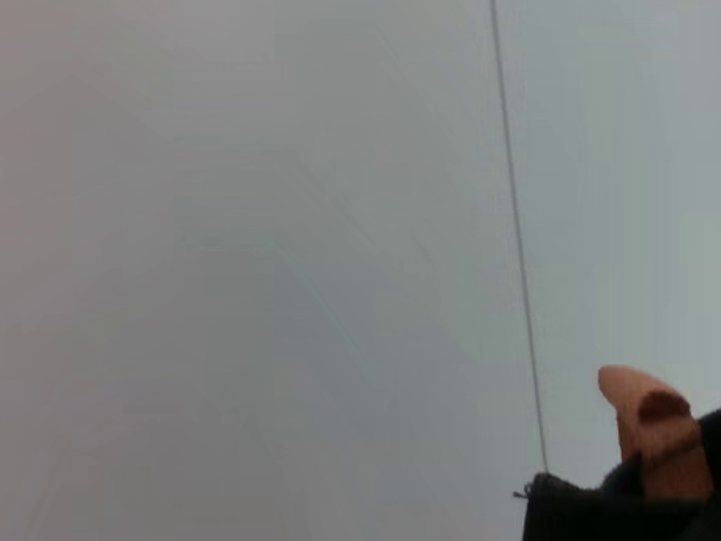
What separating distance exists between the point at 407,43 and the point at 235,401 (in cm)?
25.7

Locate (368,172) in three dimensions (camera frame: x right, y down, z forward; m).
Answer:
(0.005, -0.061, 0.594)

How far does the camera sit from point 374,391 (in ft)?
1.957

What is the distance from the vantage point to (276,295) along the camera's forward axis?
1.791ft

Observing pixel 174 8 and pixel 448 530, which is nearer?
pixel 174 8

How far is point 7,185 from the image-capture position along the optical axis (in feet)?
1.460

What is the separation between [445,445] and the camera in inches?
25.16

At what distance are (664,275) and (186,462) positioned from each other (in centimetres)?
48.0

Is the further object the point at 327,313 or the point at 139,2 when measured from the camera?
the point at 327,313

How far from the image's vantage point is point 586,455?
74.4 centimetres

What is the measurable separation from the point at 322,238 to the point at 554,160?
0.777ft

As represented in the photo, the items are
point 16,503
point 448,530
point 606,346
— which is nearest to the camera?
point 16,503

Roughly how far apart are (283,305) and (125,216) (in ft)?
0.357

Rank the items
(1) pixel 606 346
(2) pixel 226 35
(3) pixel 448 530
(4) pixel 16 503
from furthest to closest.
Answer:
1. (1) pixel 606 346
2. (3) pixel 448 530
3. (2) pixel 226 35
4. (4) pixel 16 503

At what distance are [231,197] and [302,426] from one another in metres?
0.139

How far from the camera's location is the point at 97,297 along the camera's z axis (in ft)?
1.555

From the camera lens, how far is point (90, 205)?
1.547 feet

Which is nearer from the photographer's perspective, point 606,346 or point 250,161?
point 250,161

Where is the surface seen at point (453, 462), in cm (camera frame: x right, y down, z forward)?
(6.2, 12.8, 64.4)

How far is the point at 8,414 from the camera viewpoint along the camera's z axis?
44.6cm

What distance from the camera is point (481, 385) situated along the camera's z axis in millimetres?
664

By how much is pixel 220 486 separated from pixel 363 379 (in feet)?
0.377

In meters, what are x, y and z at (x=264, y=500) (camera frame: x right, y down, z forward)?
(-0.053, 0.128, 0.540)
